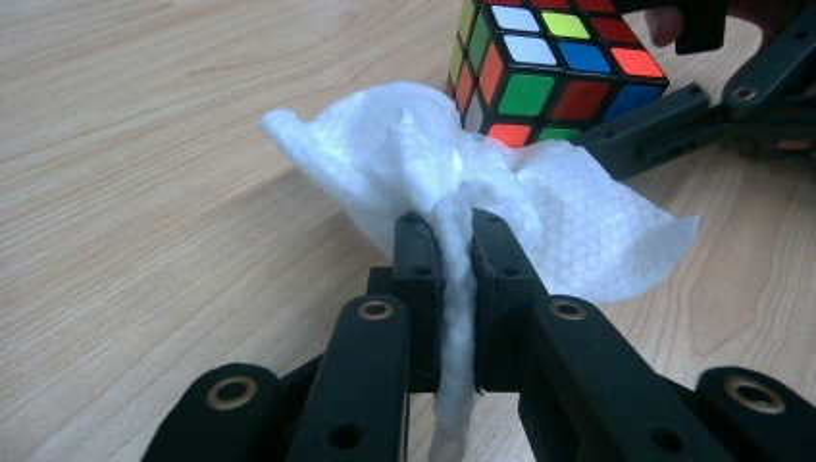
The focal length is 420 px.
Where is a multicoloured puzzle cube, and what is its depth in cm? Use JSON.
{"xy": [553, 66], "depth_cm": 12.3}
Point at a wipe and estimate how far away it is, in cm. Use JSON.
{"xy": [385, 151], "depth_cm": 10.1}
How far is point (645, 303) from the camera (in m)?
0.148
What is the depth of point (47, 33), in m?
0.187
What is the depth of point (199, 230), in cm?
13.9
